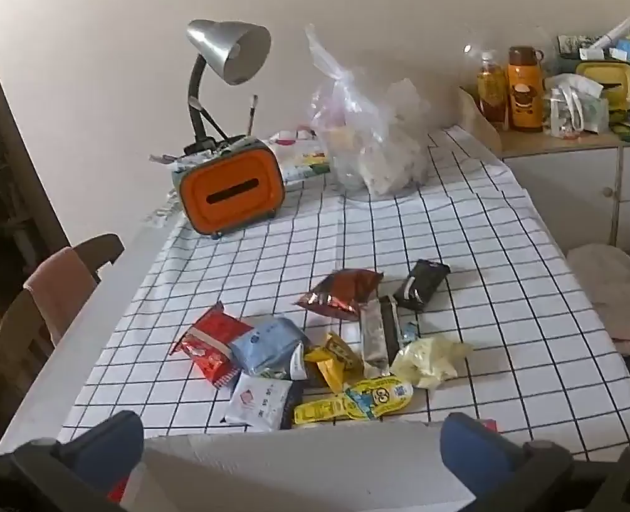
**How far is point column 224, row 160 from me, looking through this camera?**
0.807 metres

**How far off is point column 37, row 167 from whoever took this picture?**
1.277 metres

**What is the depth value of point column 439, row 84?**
1.115 metres

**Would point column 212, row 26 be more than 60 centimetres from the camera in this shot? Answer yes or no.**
yes

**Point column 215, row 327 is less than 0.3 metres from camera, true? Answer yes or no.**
no

